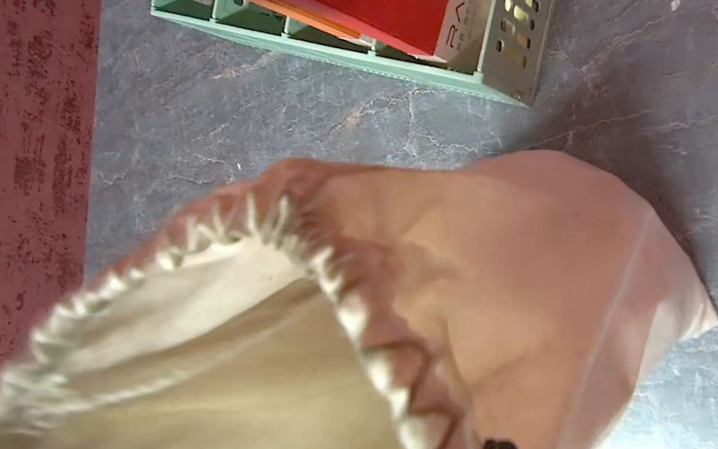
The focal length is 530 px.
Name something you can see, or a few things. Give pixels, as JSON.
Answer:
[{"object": "bag", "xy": [219, 404]}]

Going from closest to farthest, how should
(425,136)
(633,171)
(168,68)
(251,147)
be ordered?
(633,171) → (425,136) → (251,147) → (168,68)

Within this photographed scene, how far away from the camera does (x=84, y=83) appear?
2.497ft

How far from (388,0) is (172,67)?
42.0 cm

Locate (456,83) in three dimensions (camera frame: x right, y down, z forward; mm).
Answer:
(65, -87, 337)

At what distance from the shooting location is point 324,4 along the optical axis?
0.235 m

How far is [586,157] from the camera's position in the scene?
1.123 feet

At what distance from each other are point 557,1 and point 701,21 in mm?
100

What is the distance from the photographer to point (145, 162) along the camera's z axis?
65.2cm

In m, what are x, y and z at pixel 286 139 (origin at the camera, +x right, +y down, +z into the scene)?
(-0.062, -0.076, 0.518)

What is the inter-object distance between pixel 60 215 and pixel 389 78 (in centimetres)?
50.8

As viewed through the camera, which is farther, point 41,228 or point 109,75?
point 41,228

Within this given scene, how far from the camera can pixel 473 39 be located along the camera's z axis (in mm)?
330

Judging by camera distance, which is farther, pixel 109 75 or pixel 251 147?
pixel 109 75

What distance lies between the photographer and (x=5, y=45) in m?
0.695

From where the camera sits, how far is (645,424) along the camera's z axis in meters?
0.327

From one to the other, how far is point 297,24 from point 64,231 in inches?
19.88

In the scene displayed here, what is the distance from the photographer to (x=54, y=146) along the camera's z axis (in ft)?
2.449
